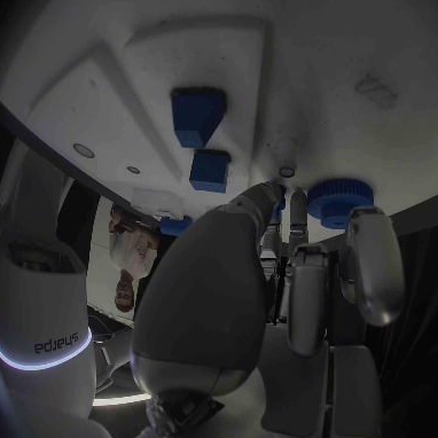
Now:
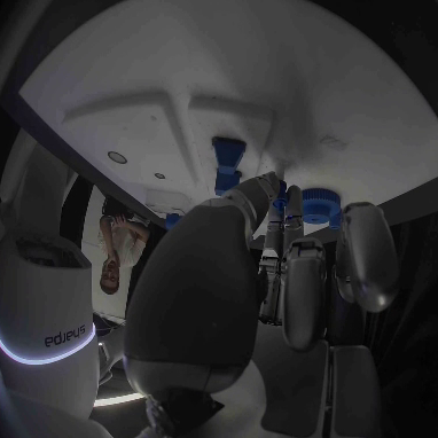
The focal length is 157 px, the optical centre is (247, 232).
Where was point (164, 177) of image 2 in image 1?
[139, 171]
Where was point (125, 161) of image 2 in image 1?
[92, 154]
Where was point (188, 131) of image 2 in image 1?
[147, 97]
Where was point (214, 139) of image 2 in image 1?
[175, 96]
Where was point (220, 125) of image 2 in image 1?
[176, 66]
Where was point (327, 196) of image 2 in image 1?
[357, 190]
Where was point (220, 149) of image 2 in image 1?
[180, 107]
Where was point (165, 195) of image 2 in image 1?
[151, 195]
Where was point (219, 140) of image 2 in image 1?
[182, 96]
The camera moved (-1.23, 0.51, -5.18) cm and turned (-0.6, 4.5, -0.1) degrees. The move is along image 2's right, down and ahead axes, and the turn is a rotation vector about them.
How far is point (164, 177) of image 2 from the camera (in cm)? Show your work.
Match in image 1: (139, 171)
Lens distortion: too large to triangulate
Depth ≈ 16.3 cm
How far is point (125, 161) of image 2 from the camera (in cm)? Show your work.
Match in image 1: (92, 154)
Lens distortion: too large to triangulate
Depth ≈ 13.3 cm
